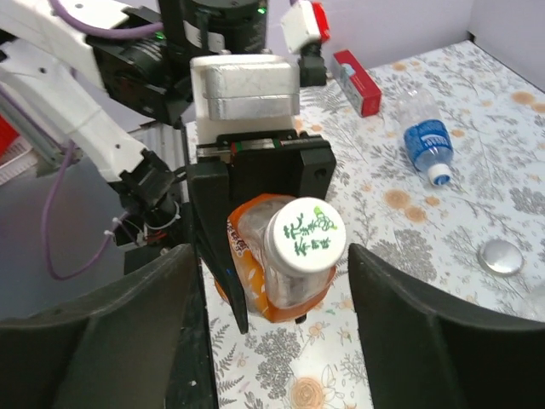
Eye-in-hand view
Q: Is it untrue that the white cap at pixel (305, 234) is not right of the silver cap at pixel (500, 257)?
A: No
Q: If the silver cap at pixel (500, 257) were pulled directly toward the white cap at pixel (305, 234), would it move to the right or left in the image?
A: Left
